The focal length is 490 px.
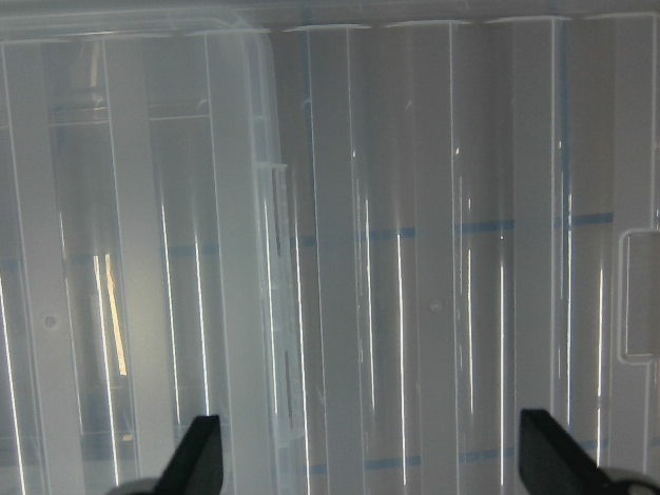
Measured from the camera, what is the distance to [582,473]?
0.110 meters

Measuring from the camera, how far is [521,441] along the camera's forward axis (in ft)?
0.475

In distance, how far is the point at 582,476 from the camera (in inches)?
4.31

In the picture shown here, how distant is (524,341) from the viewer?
0.307 m

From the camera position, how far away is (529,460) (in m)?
0.138

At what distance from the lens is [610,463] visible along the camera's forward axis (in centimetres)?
32.1

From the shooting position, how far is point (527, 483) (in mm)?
140
